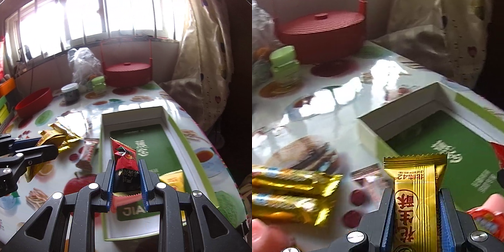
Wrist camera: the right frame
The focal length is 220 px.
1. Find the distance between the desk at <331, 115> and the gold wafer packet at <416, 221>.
approx 24.6 centimetres
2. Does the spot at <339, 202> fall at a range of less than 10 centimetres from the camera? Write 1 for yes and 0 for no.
0
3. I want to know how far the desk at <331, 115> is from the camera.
Roughly 32.0 centimetres.
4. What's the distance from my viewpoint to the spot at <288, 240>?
The camera is 17.9 centimetres from the spot at <288, 240>.
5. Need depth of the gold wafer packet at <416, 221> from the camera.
Around 9.9 centimetres.
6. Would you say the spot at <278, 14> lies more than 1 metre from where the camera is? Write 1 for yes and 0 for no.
0
